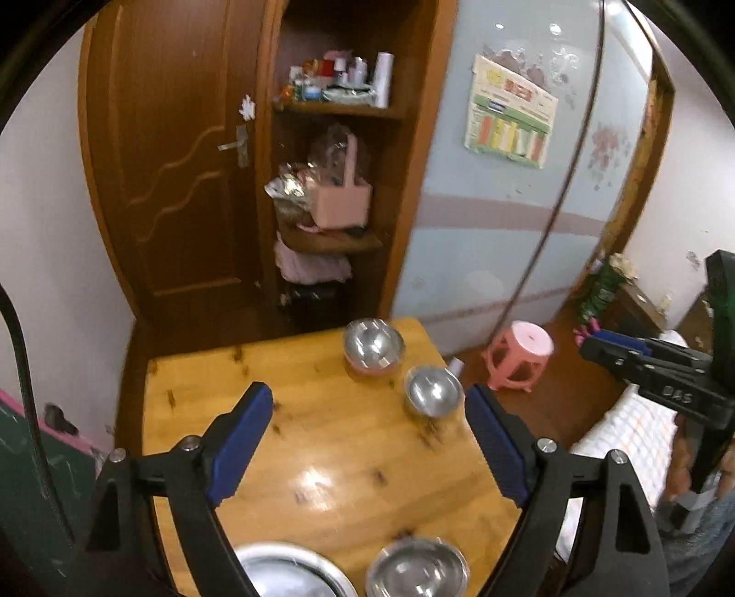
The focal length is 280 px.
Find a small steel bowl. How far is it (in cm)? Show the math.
Pixel: (373, 345)
Edge pixels: (343, 346), (404, 346)
Span in pixels = 404 - 343 = 61 px
Physical span: about 12.3 cm
Distance from the camera = focal length * physical span / span in pixels = 280 * 12.3 / 61 = 56.5 cm
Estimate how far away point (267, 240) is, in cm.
134.0
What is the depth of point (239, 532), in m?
0.32
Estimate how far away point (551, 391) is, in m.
1.40
